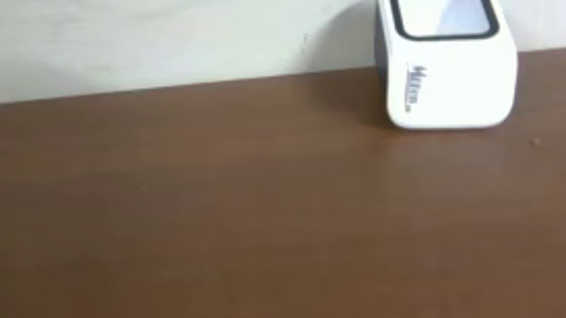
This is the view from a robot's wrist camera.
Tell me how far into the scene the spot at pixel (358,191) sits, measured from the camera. Roughly 46.8 cm from the viewpoint.
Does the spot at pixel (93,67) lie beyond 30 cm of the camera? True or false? True
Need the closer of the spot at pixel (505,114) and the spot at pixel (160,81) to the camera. The spot at pixel (505,114) is closer to the camera.
